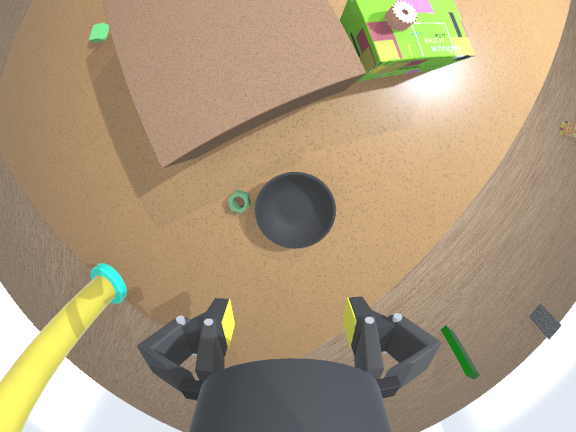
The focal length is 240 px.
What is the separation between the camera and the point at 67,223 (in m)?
0.341

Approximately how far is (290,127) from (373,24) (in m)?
0.156

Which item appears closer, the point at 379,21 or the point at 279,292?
the point at 379,21

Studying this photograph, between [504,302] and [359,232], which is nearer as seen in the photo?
[359,232]

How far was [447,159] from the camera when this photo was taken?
0.277 meters

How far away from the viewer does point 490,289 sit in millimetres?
1250

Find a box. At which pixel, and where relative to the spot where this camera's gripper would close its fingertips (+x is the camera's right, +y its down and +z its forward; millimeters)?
[225,66], offset (-54, -183, 46)

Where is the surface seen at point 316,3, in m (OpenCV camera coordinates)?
(0.025, -0.186, 0.147)

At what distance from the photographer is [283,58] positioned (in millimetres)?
168

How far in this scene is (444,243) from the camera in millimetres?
1133

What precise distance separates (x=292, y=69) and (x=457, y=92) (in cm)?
25.1

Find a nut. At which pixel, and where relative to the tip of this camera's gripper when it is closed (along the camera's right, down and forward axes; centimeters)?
(238, 206), offset (-6.6, -6.7, 18.2)

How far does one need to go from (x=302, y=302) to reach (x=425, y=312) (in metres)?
1.396

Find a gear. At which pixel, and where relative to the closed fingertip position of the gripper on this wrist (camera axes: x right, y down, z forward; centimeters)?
[400, 15], offset (9.3, -22.0, 0.5)

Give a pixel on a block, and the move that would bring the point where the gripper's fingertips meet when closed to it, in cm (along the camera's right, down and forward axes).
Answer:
(99,32), offset (-29.3, -33.9, 7.8)

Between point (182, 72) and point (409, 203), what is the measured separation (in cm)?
31.6

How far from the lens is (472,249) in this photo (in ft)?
3.746

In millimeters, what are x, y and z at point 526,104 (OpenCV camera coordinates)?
(414, -193, 228)

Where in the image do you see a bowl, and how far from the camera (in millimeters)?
[295, 210], 308 millimeters

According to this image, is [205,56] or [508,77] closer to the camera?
[205,56]

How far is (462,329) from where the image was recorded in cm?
139.0

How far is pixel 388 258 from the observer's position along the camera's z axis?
33.3 centimetres
